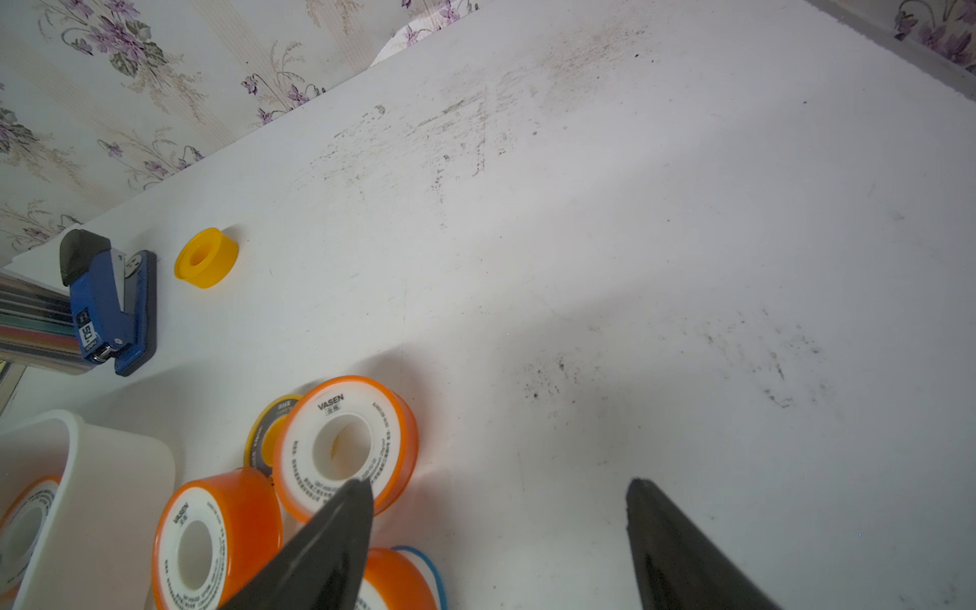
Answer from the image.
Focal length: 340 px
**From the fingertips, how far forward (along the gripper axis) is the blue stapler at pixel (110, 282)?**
~23.6 cm

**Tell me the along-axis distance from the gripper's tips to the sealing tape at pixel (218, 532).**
~4.5 cm

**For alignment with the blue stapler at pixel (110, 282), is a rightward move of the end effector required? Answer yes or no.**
No

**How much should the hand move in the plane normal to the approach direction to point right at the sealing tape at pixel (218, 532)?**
14.2 cm left, 9.0 cm down

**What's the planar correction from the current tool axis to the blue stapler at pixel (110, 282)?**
36.9 cm left, 4.3 cm down

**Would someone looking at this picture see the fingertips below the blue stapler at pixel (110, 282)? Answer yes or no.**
Yes

